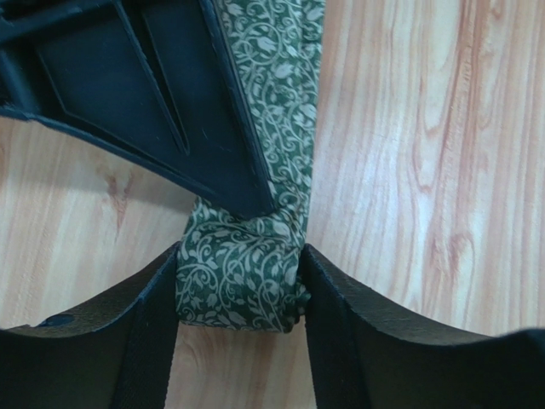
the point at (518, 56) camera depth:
16.5 cm
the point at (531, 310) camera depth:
15.0 cm
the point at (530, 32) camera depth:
16.7 cm
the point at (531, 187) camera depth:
15.7 cm
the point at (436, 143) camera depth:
16.0 cm
